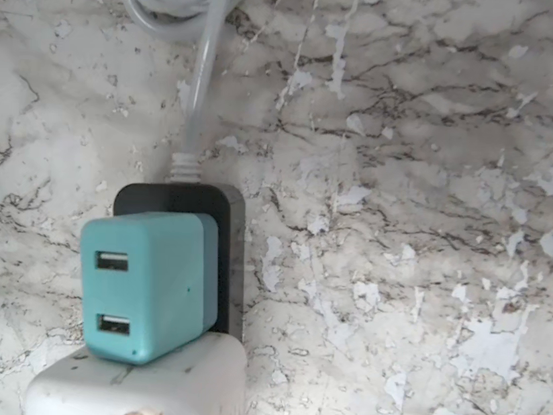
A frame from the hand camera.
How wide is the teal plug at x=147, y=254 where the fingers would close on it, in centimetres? 4.7 cm
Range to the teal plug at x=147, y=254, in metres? 0.134 m
